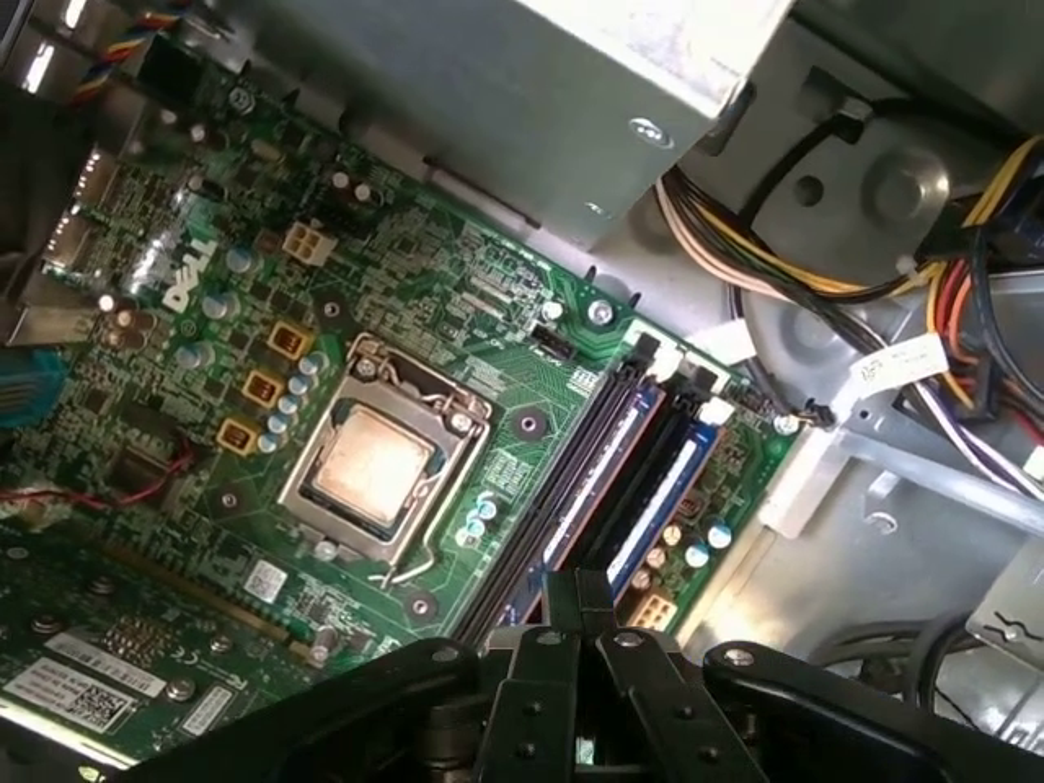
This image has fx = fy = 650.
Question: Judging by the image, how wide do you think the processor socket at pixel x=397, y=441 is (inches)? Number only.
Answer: 2.0

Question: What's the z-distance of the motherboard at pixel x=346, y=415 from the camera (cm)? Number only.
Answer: 21.1

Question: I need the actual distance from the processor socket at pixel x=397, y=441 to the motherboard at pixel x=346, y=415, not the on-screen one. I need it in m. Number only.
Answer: 0.019

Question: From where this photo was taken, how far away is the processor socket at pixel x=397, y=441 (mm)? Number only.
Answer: 211

